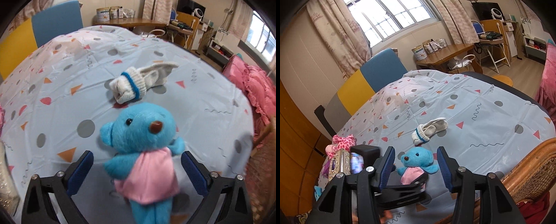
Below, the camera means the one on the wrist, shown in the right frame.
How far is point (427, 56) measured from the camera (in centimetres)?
106.5

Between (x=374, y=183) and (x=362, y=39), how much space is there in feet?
4.153

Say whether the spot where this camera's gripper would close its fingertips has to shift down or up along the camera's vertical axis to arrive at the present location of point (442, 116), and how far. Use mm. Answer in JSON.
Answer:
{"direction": "up", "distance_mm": 50}

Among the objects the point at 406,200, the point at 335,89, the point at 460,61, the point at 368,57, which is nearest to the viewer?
the point at 406,200

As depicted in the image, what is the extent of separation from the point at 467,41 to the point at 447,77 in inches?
38.82

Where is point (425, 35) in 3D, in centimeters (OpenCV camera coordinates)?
(12.9, -109.2, 102.6)

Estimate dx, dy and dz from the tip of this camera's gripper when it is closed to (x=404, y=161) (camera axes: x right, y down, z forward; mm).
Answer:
(-28, 62, 110)

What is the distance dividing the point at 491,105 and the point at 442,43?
3.987 ft

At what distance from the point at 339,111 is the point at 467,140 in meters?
1.238

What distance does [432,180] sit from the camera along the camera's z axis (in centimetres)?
22.6

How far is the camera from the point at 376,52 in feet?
3.388

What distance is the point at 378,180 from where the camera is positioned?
0.066m

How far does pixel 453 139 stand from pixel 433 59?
33.20 inches

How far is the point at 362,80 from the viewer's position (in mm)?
906

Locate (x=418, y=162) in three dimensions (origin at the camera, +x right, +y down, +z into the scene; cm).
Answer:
(0.7, 9.7, 23.3)

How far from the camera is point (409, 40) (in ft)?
3.378

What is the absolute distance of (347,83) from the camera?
35.60 inches

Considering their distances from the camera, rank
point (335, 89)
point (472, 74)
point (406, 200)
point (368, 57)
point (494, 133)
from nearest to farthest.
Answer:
point (406, 200) → point (494, 133) → point (472, 74) → point (368, 57) → point (335, 89)

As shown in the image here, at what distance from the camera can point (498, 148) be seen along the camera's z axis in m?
0.186

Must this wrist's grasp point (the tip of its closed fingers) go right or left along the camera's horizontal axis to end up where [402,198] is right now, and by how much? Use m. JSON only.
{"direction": "left", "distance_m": 0.022}

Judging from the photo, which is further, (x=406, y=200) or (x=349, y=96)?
(x=349, y=96)

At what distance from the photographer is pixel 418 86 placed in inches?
23.67

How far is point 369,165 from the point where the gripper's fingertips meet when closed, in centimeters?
7.9

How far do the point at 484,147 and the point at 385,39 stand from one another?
144.0 cm

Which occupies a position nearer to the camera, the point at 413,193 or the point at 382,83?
the point at 413,193

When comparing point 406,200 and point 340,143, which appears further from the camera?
point 340,143

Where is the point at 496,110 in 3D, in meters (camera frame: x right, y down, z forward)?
(0.246, -0.032, 0.252)
